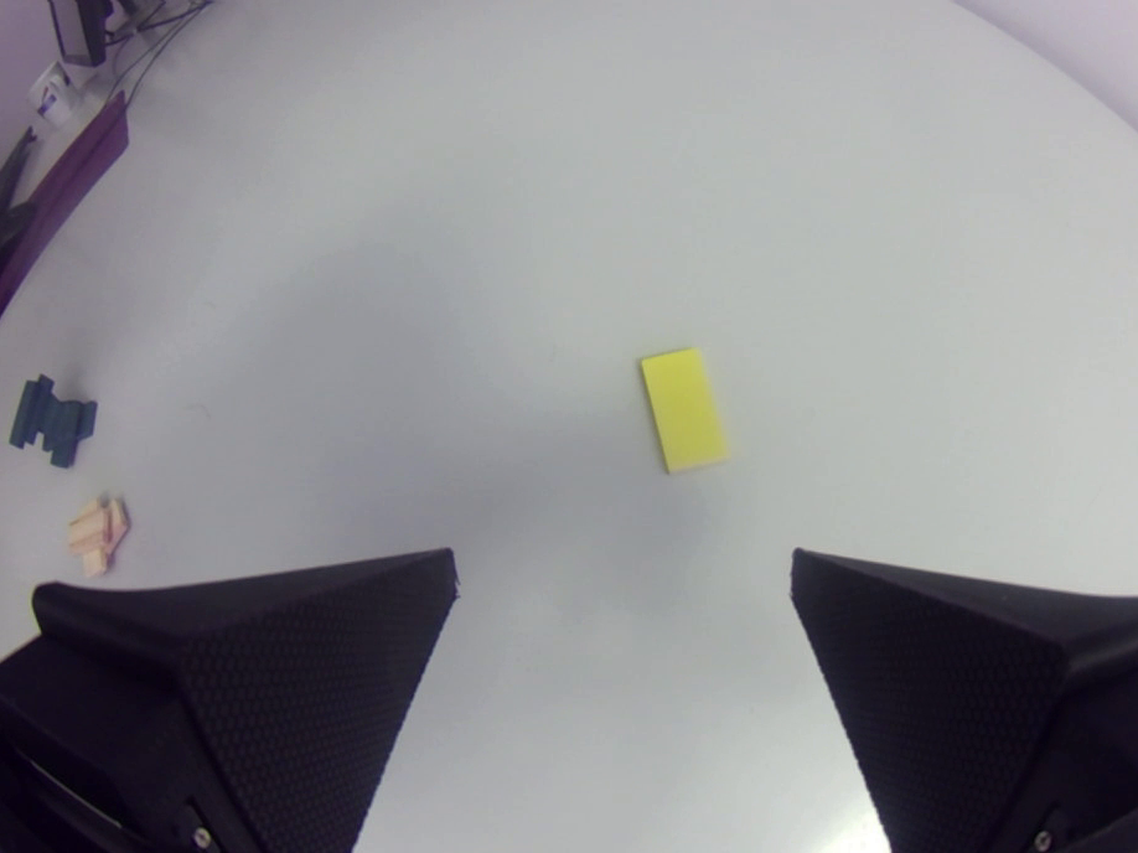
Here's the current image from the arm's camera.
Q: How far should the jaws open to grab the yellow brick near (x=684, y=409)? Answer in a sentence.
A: To fit around the yellow brick near (x=684, y=409), the fingers should spread 2.3 cm.
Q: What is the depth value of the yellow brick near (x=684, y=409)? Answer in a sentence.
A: The camera is separated from the yellow brick near (x=684, y=409) by 19.4 cm.
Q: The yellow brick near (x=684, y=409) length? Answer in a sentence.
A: The span of the yellow brick near (x=684, y=409) along its longest direction is 4.3 cm.
